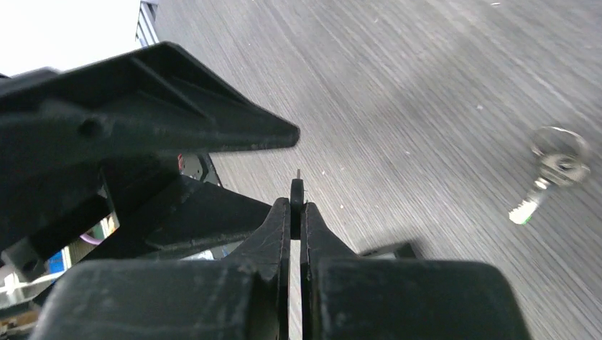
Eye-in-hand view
Input: please estimate depth for the spot at 72,118
I need it in mm. No need to be exact. Tell me briefly.
Output: The depth is 103 mm.
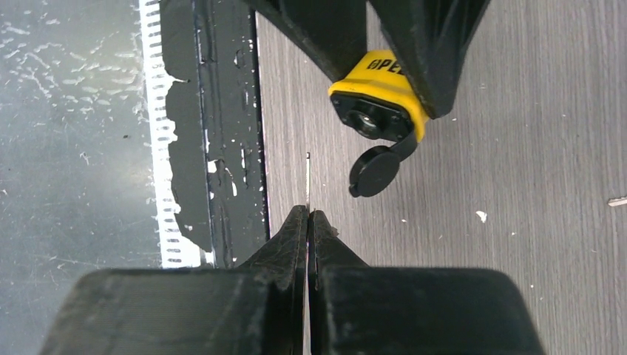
Input: please estimate depth for the spot at 205,161
I need it in mm. No need to be exact. Tell me briefly.
Output: The depth is 328 mm.
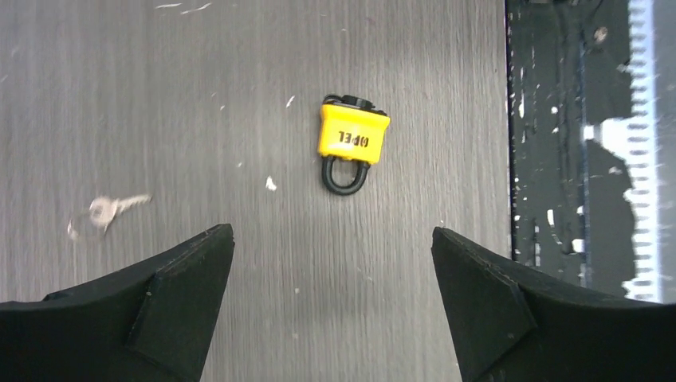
Input: please estimate depth for the spot at 655,285
I need it in mm. No need to be exact. Tell me briefly.
Output: The depth is 287 mm.
